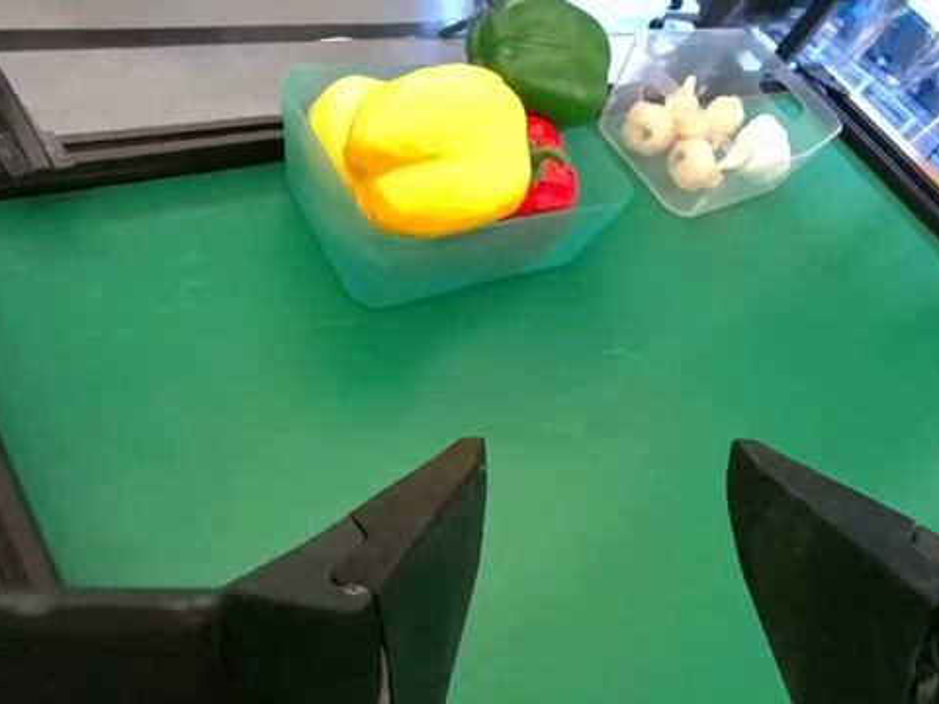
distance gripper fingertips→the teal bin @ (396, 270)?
24.0 centimetres
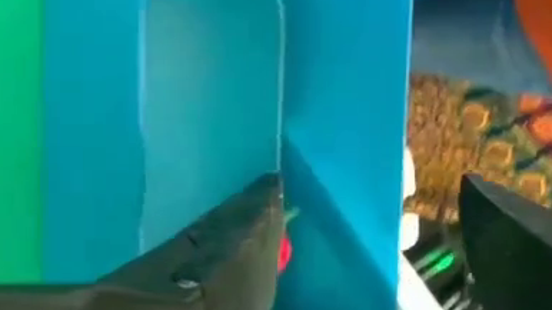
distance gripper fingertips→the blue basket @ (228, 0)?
12.4 centimetres
